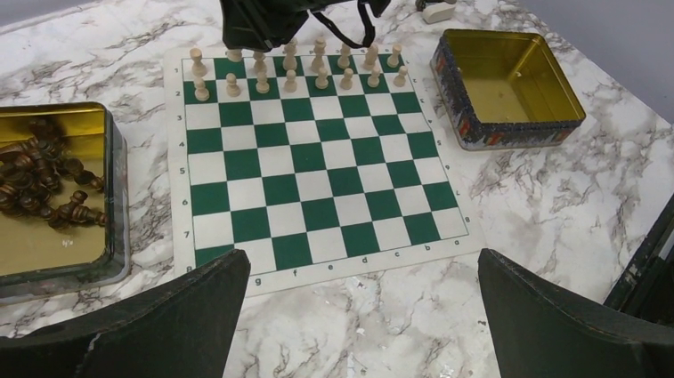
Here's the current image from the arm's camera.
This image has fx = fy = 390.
The shiny gold rectangular tin seen at [110, 196] lies ahead of the gripper tips, along the gripper axis, by 15 cm.
To bring the tool in line with the shiny gold rectangular tin seen at [110, 196], nudge it left.
